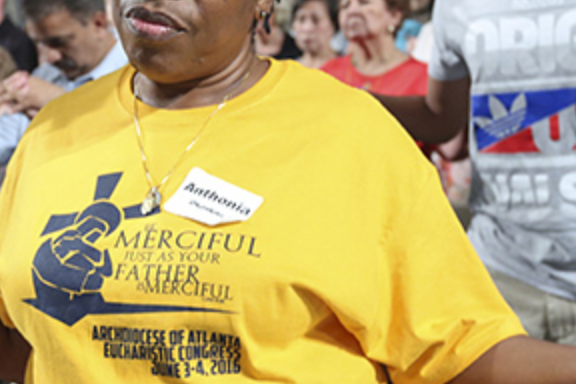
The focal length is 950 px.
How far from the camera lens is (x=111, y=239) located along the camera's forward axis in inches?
45.5

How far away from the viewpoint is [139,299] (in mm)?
1117

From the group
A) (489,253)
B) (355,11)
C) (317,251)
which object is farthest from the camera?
(355,11)

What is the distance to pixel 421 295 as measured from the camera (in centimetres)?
117

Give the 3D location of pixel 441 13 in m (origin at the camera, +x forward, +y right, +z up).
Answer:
(2.37, 0.37, 0.44)

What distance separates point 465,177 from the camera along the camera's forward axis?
3.80 meters

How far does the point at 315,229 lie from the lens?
1132mm

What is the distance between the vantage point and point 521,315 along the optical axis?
2.23 metres

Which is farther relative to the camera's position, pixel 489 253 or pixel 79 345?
pixel 489 253

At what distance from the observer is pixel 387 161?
120cm

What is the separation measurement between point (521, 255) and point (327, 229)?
1195mm

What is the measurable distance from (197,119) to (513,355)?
0.49 m

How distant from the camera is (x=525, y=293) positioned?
223 centimetres

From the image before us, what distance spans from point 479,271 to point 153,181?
0.42m

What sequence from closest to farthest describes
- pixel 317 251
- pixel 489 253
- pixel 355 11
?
pixel 317 251 < pixel 489 253 < pixel 355 11

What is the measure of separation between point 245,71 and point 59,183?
0.98ft

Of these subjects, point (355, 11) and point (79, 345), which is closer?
point (79, 345)

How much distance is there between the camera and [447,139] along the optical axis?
2.48 meters

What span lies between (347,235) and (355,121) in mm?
163

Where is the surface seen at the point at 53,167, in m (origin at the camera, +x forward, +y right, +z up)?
(1.28, -0.32, 0.03)

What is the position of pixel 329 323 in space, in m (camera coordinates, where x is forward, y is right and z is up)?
(1.18, 0.05, -0.16)

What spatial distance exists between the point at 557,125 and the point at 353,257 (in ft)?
3.83
